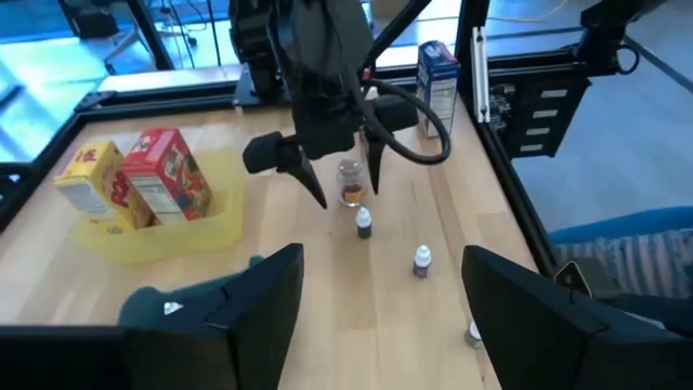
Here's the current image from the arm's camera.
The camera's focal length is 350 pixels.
The yellow tray at [162, 242] is positioned to the gripper's left.
The TCP must translate sideways to align with the yellow carton at [92, 183], by 0.291 metres left.
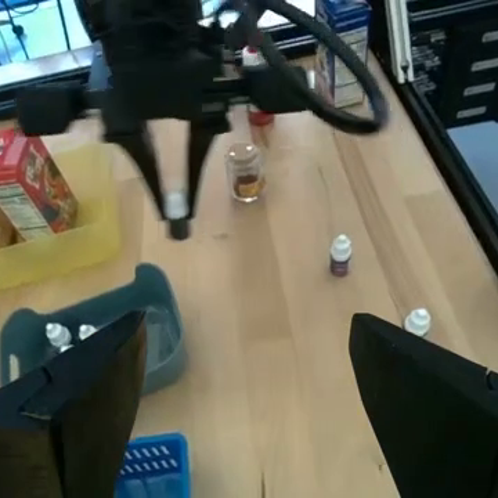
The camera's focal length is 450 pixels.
The yellow tray at [38, 260] is positioned to the gripper's left.
The TCP must translate sideways to align with the red carton at [22, 180], by 0.187 metres left.
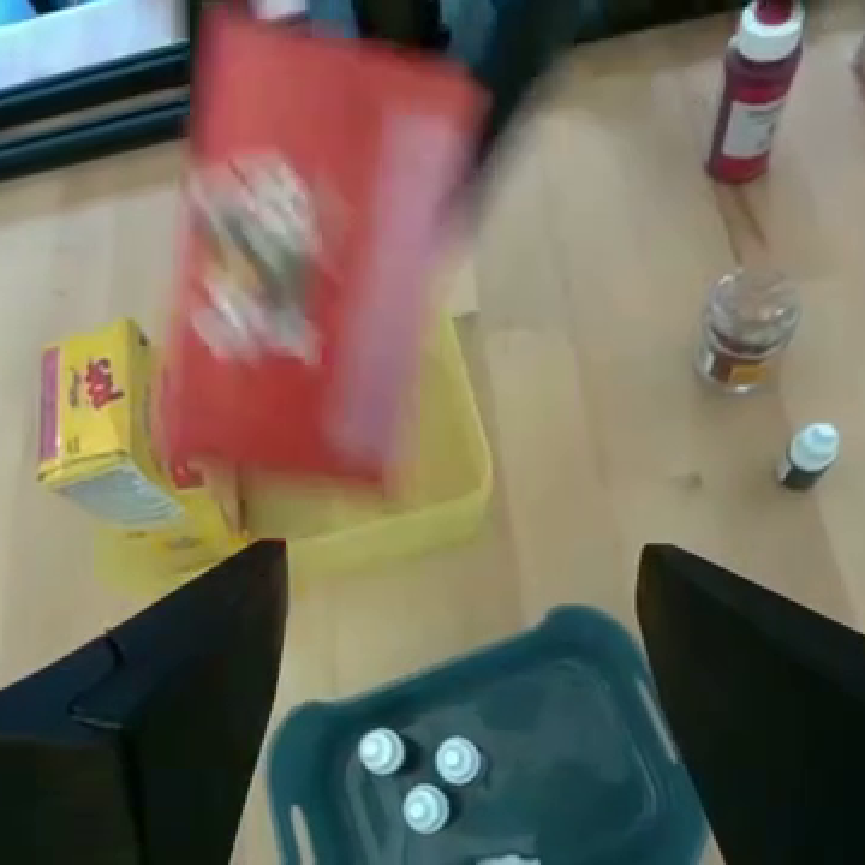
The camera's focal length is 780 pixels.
The red carton at [337, 118] is positioned to the gripper's left.
The TCP must translate sideways to align with the yellow tray at [378, 525], by 0.015 metres left.
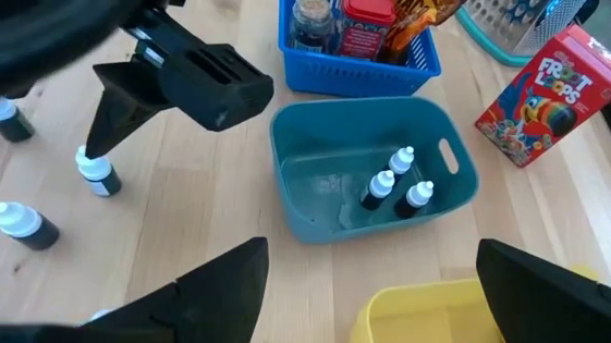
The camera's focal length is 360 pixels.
The blue basket at [325, 74] is positioned to the gripper's left.
The TCP must translate sideways to align with the small jar at [313, 23], by 0.039 metres left.
